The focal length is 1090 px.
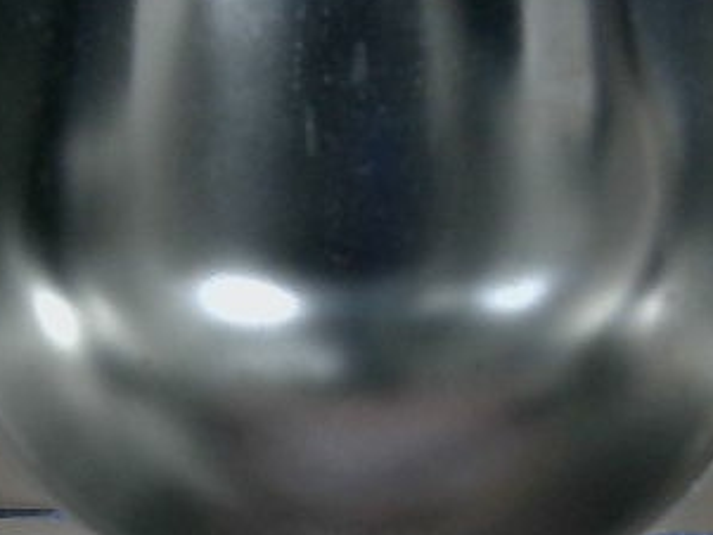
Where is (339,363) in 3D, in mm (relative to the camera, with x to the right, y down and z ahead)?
(-2, 9, 104)

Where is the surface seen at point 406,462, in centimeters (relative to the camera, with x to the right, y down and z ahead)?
(0.5, 1.9, 10.6)

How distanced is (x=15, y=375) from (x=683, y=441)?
0.223 ft

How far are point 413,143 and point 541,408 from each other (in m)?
0.03

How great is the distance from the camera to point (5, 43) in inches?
4.07

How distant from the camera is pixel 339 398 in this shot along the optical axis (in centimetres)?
10.4

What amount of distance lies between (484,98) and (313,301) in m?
0.03

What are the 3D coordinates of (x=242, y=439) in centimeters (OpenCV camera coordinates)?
(-1.1, 1.6, 10.4)

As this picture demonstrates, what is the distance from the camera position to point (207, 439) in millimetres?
105

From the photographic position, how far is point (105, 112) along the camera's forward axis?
10.2 centimetres

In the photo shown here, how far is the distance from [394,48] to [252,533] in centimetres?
4.8

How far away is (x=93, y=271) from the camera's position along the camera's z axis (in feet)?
0.34

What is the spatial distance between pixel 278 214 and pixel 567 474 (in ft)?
0.13

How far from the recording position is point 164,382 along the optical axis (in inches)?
4.09

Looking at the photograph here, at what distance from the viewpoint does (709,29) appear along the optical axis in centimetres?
11.2

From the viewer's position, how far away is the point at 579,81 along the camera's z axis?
10.7cm

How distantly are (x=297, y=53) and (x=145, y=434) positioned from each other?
39 millimetres

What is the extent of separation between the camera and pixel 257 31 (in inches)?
3.94
